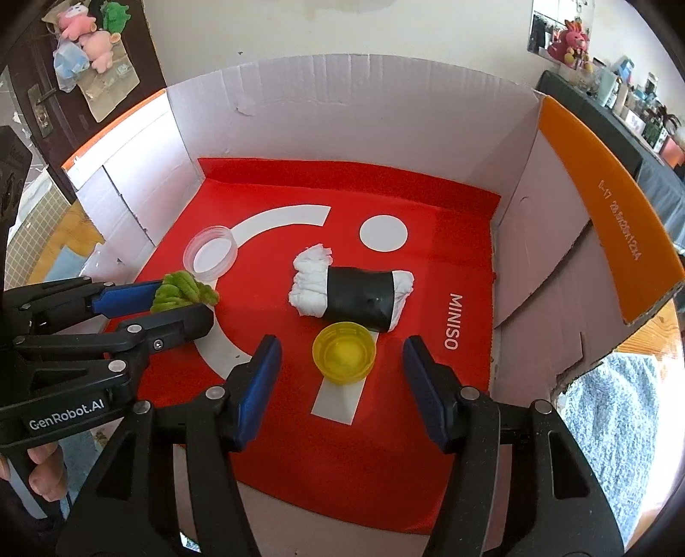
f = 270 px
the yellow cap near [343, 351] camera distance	12.7 cm.
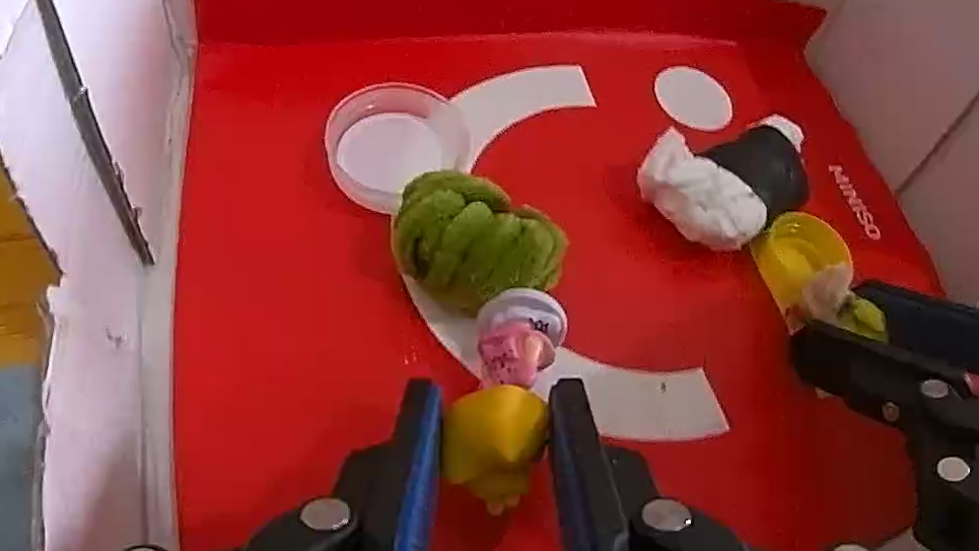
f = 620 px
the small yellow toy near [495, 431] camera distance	11.1 cm.
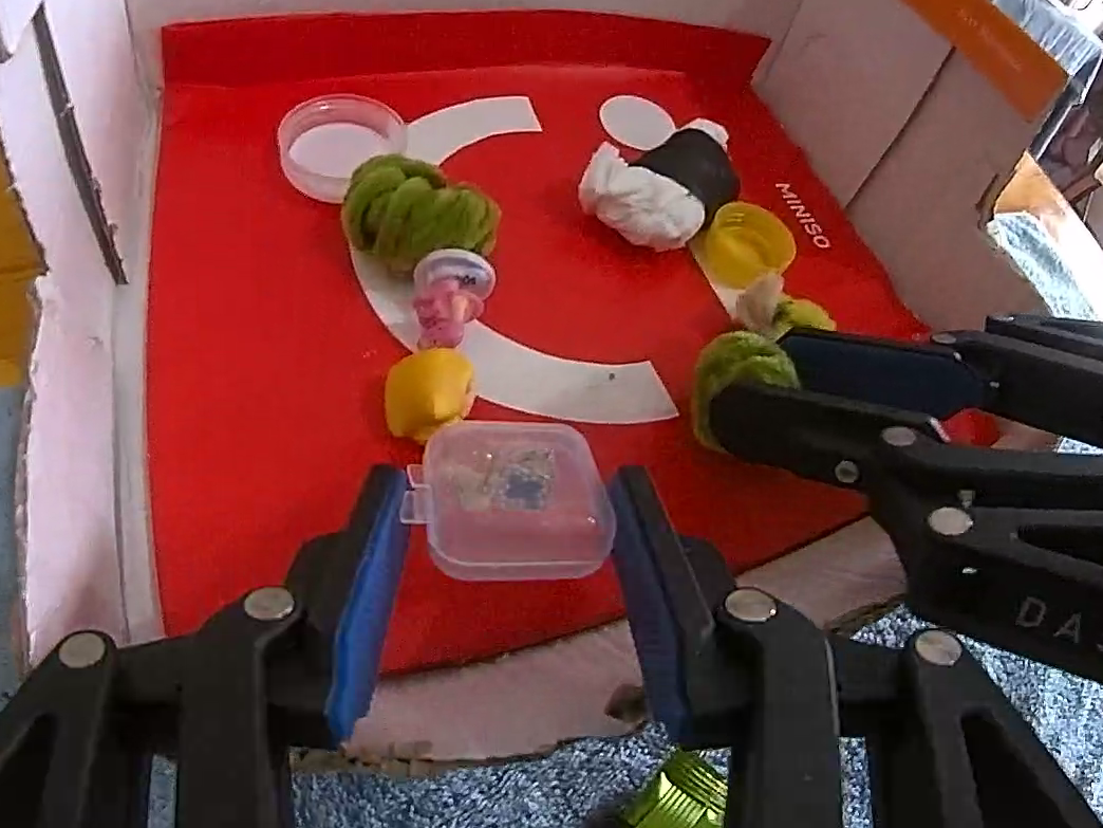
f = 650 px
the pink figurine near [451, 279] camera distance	16.2 cm.
